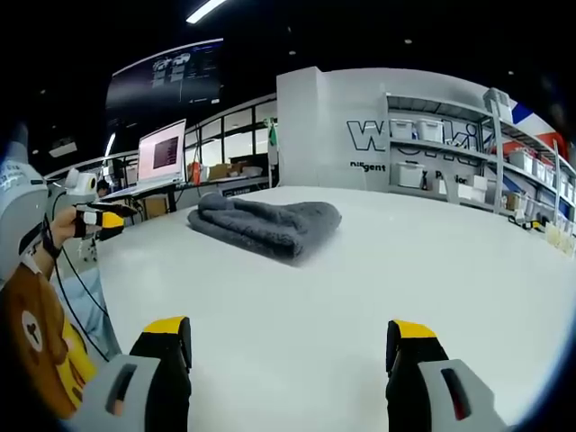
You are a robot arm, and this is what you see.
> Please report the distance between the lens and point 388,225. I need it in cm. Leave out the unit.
41.4
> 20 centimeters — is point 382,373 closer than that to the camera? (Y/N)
Y
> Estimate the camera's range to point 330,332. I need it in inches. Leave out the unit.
5.7
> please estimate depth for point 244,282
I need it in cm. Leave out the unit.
22.6
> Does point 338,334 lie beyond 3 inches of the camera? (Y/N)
Y
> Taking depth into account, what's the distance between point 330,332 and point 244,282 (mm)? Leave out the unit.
125
